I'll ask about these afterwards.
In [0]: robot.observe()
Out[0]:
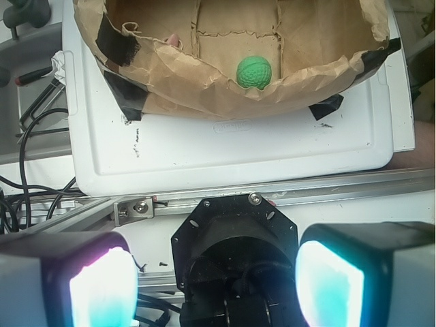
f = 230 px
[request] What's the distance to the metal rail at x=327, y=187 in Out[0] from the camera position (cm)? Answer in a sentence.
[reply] The z-distance from the camera to the metal rail at x=327, y=187 in Out[0] is 27 centimetres.
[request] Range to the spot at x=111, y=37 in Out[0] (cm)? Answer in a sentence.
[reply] From the lens, the spot at x=111, y=37 in Out[0] is about 15 centimetres away.
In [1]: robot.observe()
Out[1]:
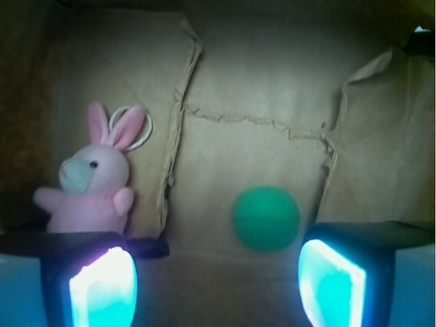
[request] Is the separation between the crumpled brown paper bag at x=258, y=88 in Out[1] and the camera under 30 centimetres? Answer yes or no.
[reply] yes
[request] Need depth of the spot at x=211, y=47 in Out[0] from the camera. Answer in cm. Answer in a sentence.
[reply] The camera sees the spot at x=211, y=47 in Out[0] at a depth of 27 centimetres.
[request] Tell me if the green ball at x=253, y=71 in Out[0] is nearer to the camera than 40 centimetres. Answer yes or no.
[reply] yes
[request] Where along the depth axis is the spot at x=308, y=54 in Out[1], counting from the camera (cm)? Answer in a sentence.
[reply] From the lens, the spot at x=308, y=54 in Out[1] is about 14 centimetres away.
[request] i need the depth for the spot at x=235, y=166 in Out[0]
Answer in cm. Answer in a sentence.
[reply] Looking through the camera, the spot at x=235, y=166 in Out[0] is about 28 centimetres away.
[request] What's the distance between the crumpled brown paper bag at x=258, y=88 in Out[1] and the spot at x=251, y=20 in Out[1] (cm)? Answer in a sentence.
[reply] Going straight from the crumpled brown paper bag at x=258, y=88 in Out[1] to the spot at x=251, y=20 in Out[1] covers 4 centimetres.
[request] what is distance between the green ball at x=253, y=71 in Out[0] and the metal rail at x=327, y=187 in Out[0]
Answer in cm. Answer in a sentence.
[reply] The distance separating the green ball at x=253, y=71 in Out[0] and the metal rail at x=327, y=187 in Out[0] is roughly 16 centimetres.
